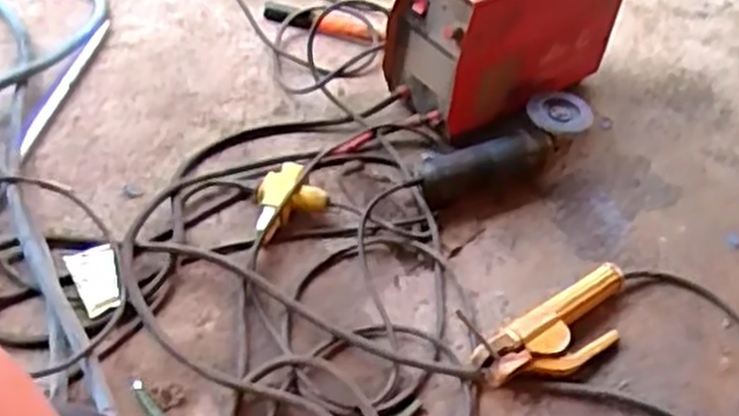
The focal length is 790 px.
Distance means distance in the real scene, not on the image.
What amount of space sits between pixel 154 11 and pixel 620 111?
80.0 cm

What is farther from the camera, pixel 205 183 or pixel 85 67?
pixel 85 67

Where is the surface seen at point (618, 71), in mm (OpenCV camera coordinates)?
(430, -236, 1338)

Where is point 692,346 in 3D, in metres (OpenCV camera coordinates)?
(0.398, 0.171, 0.958)

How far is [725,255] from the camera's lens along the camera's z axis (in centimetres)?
105.3

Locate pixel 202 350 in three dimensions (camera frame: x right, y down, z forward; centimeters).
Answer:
(-18.8, 16.1, 91.7)

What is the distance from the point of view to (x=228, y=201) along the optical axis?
1.063 metres

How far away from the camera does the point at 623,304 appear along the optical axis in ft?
3.257

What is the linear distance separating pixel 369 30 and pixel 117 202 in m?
0.528

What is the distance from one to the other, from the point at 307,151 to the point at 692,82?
0.684 metres

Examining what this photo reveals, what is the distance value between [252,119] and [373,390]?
0.479 meters

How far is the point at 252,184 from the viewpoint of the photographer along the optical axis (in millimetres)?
1068

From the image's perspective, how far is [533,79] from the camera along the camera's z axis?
120.2 cm

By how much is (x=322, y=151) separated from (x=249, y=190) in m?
0.135

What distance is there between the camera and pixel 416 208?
3.496 feet

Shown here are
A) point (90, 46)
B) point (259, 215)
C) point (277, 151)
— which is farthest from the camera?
point (90, 46)

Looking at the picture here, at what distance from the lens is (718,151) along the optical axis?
1215 millimetres

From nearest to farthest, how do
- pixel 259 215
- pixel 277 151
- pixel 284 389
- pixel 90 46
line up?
pixel 284 389 → pixel 259 215 → pixel 277 151 → pixel 90 46

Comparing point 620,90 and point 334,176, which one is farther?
point 620,90

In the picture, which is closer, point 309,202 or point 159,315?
point 159,315

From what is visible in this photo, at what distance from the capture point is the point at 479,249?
105.1cm

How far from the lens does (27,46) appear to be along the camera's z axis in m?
1.243

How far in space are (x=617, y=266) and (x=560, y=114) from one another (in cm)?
23.4
